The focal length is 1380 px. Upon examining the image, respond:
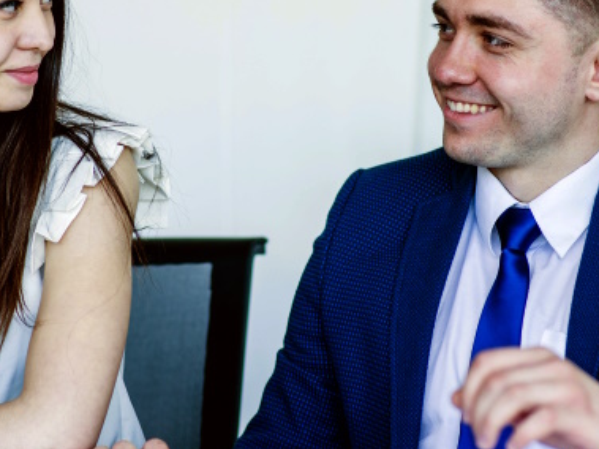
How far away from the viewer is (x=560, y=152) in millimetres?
1968

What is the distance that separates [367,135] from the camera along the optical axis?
324 cm

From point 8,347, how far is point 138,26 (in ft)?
5.50

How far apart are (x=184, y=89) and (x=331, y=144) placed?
0.40m

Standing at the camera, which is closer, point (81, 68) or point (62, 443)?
point (62, 443)

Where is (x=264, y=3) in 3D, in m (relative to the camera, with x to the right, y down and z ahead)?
(-0.08, -0.53, 3.34)

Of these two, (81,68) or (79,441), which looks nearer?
(79,441)

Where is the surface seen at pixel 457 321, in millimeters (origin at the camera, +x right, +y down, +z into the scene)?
(215, 133, 1885)

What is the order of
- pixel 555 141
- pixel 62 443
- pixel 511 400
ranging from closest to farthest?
pixel 511 400
pixel 62 443
pixel 555 141

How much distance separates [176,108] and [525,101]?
5.14ft

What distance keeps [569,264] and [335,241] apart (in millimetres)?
341

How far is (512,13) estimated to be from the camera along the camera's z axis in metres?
1.96

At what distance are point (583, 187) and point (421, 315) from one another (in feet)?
0.99

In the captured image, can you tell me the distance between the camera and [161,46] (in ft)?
11.1

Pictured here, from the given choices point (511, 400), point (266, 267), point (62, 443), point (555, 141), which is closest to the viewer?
point (511, 400)

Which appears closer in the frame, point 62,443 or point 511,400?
point 511,400

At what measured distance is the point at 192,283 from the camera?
2.18 meters

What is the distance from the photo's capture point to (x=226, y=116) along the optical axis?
3333 mm

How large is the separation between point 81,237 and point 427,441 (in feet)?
1.75

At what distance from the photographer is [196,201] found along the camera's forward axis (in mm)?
3329

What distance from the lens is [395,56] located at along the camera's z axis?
127 inches

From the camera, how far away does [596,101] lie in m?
2.00

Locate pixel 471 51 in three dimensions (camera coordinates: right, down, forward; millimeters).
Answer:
(246, -247, 1974)
